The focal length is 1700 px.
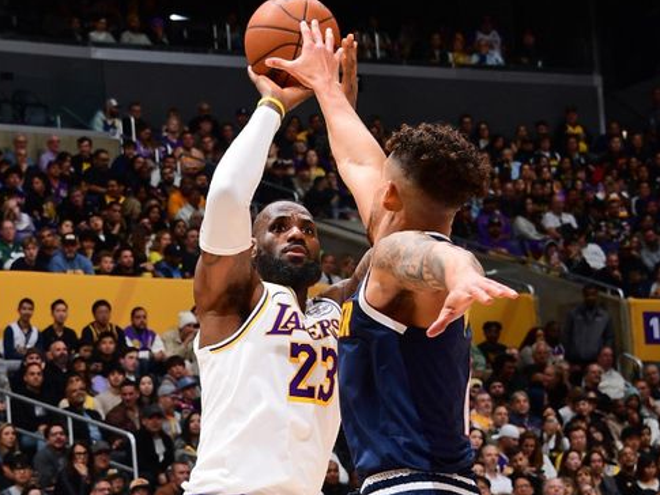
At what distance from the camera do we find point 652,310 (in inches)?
850

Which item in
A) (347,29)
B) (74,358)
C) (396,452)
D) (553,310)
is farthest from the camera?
(347,29)

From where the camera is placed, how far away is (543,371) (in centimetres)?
1856

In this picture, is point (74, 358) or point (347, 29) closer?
point (74, 358)

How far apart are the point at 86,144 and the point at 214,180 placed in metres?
15.0

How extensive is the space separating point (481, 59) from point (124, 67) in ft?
20.7

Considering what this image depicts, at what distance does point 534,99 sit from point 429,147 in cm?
2358

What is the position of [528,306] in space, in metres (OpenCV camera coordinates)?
(2.44, 0.73, 21.03)

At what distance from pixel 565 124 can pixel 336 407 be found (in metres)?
20.8

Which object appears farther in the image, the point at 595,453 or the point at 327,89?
the point at 595,453

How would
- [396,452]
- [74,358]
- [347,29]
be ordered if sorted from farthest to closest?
[347,29] > [74,358] > [396,452]

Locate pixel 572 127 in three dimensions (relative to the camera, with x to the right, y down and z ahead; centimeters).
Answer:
(369, -184, 2611)

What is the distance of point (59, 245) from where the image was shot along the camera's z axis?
17.7 meters

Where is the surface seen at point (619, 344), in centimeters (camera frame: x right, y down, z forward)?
(360, 121, 2130)

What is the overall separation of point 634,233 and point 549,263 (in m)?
1.77

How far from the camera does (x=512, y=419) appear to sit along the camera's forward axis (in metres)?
16.9

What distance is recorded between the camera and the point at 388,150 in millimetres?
5142

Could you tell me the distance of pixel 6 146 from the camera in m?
21.2

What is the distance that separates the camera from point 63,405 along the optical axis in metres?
14.7

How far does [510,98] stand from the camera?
27.8m

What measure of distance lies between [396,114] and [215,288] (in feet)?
70.2

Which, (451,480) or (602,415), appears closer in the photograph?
(451,480)

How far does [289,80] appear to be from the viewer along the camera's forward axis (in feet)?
19.5
